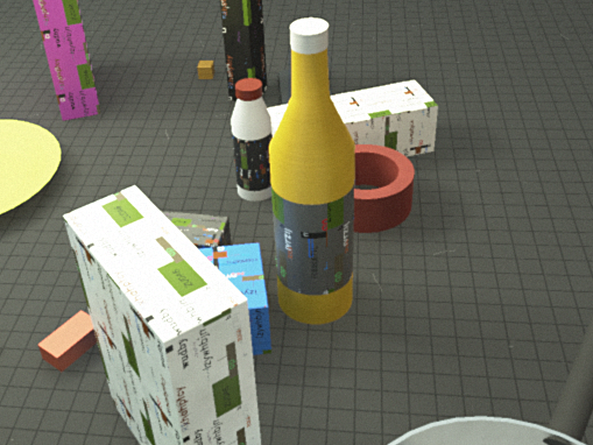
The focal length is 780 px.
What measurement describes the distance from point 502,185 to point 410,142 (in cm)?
12.3

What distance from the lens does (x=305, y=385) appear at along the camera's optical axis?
722mm

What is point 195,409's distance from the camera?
1.701 ft

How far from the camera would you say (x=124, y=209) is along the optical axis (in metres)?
0.57

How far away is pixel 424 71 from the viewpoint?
118.3cm

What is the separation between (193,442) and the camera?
1.759 feet

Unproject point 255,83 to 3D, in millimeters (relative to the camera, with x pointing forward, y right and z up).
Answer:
(872, -46, 157)

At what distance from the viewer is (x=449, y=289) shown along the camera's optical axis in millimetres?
817

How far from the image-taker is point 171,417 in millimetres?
528

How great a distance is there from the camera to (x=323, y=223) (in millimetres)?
702

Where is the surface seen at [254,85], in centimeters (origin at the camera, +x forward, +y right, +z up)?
(86.8, -4.7, 15.4)

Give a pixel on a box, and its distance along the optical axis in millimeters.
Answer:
(61, 25), 1026 millimeters
